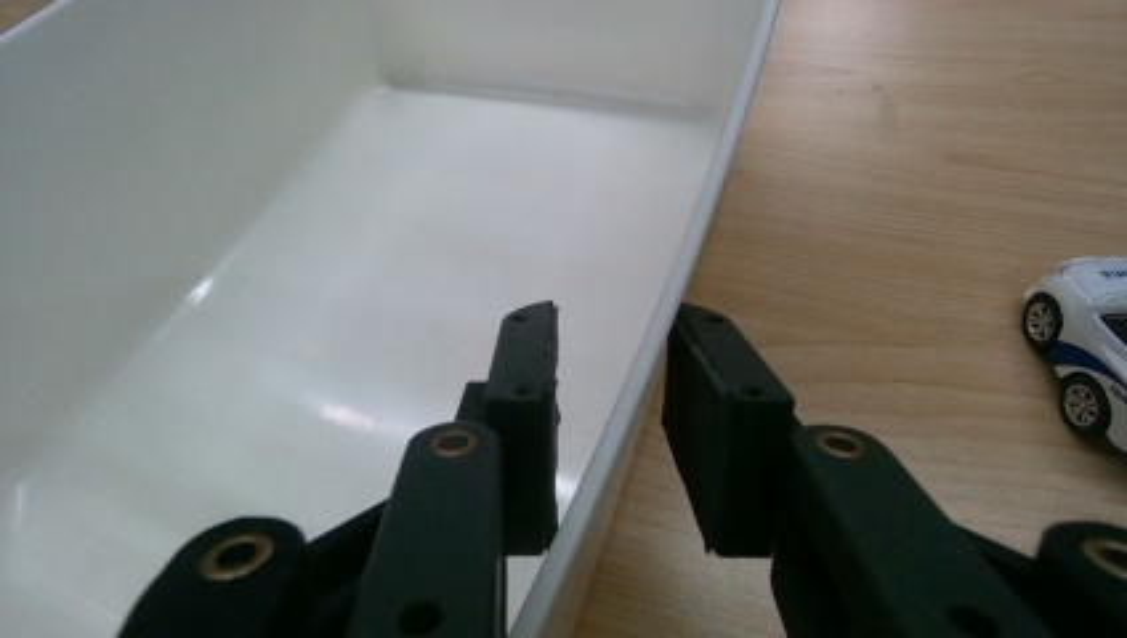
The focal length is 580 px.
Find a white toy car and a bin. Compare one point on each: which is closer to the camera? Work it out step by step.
White toy car: pixel (1083, 346), depth ≈ 15.3 cm
Bin: pixel (200, 200), depth ≈ 22.0 cm
Compare the depths: 15.3 < 22.0
Closer: white toy car
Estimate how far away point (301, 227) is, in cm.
24.3
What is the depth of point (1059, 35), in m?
0.259
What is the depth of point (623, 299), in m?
0.204
